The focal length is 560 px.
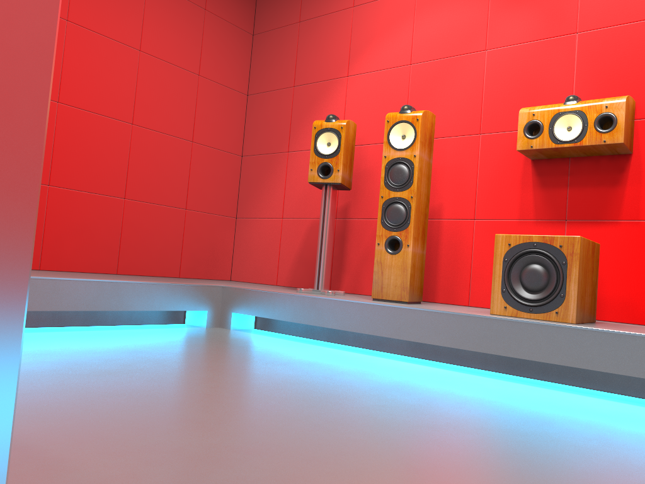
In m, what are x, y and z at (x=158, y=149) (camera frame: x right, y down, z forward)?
(-1.14, -0.64, 3.88)

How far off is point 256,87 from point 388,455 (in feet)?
12.3

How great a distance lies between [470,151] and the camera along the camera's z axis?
10.7 ft

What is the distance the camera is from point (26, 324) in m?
2.64

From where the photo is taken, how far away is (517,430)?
1.48 meters

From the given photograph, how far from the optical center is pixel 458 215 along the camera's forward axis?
129 inches

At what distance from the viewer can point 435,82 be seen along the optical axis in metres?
3.46

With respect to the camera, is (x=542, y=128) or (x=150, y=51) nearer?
(x=542, y=128)

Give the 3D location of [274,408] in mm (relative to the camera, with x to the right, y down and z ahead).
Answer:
(-130, 446, 1502)

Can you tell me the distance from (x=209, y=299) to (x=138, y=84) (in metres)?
1.58

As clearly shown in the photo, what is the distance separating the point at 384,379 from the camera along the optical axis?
2059 millimetres

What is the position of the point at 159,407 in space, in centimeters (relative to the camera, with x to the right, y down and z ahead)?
(-41, 42, 141)

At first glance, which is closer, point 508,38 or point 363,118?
point 508,38

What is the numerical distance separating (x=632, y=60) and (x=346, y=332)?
199 centimetres

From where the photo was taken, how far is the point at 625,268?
8.92 ft

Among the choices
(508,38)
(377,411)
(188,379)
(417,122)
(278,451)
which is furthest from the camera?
(508,38)

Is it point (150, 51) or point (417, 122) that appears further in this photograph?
point (150, 51)

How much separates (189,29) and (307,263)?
190 cm

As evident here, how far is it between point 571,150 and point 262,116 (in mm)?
2406

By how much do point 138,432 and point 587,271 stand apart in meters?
1.96

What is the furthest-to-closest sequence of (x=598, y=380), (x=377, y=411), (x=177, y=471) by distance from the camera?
(x=598, y=380), (x=377, y=411), (x=177, y=471)

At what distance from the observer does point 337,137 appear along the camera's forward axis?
3.22 metres

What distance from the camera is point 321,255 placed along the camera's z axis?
324 cm
